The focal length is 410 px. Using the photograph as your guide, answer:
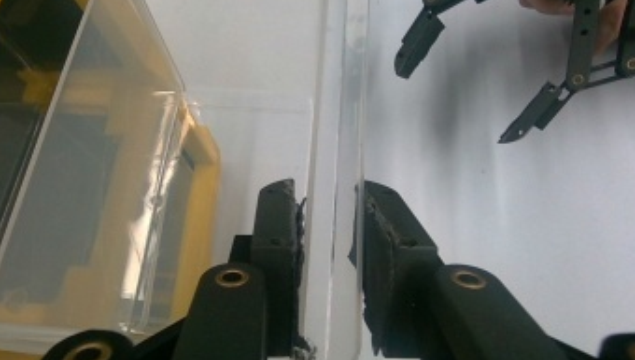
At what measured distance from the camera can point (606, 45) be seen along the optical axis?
224 millimetres

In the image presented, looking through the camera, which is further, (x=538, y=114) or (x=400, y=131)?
(x=400, y=131)

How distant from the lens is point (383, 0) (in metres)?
0.365

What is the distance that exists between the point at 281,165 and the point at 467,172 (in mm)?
137

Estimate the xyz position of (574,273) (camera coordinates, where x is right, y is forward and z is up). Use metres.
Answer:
(0.167, 0.274, -0.061)

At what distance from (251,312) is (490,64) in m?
0.332

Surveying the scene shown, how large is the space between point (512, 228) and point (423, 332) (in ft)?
0.780

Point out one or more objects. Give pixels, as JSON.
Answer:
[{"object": "clear plastic drawer", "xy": [333, 152]}]

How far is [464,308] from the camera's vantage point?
2.53 inches

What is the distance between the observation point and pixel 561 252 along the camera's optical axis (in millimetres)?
279

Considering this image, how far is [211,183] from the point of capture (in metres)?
0.288

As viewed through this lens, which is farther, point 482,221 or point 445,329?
point 482,221

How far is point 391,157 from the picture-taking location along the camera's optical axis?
1.011 ft

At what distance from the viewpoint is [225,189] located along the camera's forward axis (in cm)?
30.3

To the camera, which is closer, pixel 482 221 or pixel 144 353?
pixel 144 353

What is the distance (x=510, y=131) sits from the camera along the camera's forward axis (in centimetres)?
23.3

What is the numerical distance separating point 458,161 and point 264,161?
145 mm

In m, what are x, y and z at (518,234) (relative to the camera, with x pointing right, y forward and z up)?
(0.136, 0.284, -0.037)
